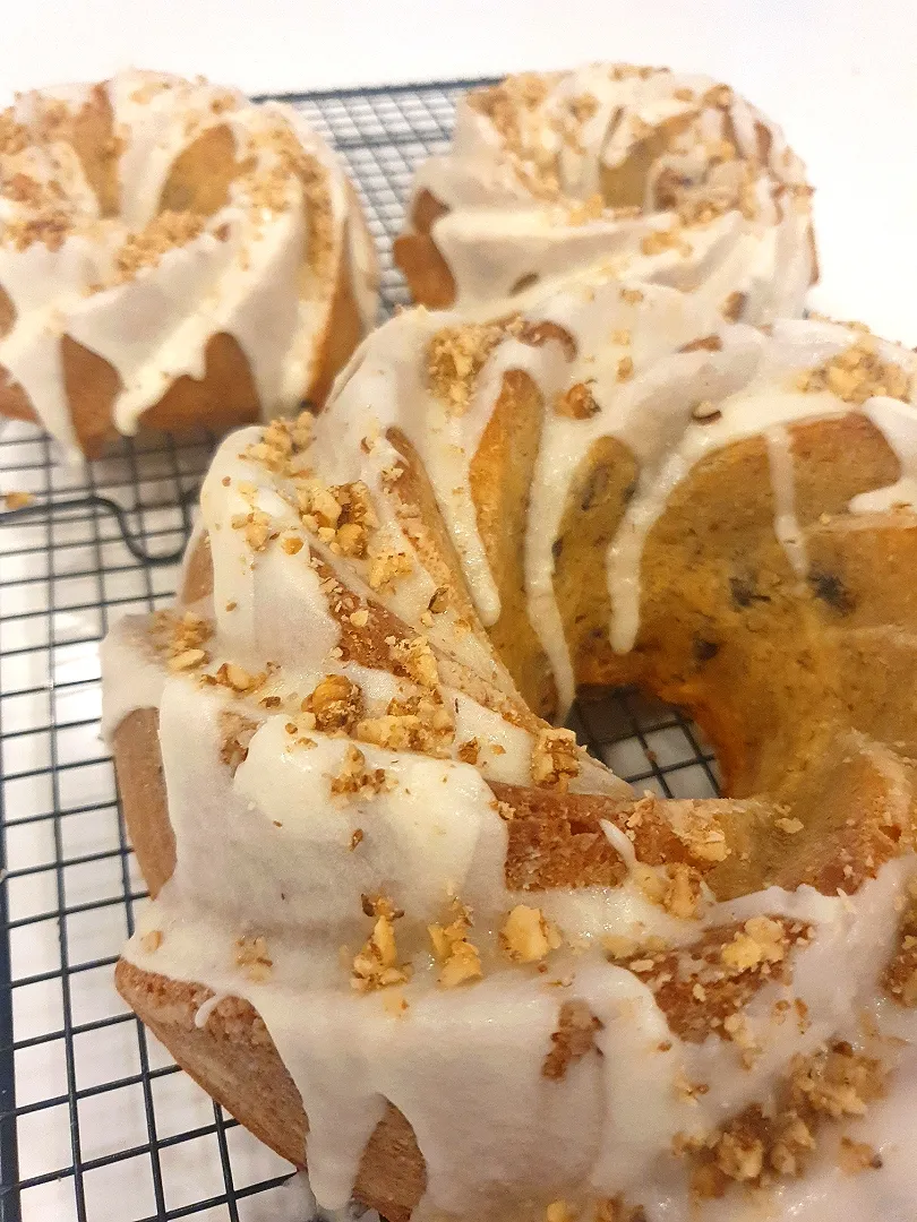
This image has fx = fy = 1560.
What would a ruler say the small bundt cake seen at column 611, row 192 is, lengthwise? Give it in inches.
approx. 5.5 inches

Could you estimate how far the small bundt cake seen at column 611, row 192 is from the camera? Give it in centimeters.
approx. 57.0 centimeters

